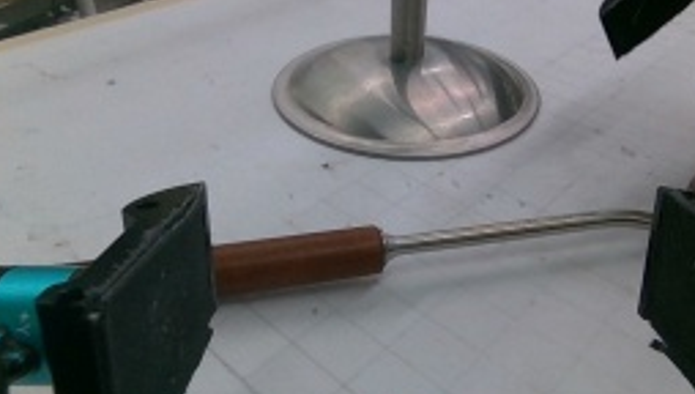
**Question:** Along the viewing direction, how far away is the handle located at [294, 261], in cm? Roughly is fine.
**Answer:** 21 centimeters

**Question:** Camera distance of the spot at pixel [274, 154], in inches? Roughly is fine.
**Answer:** 12 inches

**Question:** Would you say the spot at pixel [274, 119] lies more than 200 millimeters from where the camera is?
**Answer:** Yes

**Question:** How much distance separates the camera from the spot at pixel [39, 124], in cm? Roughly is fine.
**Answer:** 32 centimeters

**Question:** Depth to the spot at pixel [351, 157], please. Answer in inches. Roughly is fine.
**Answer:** 11 inches

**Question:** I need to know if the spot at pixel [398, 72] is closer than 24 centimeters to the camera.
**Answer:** No

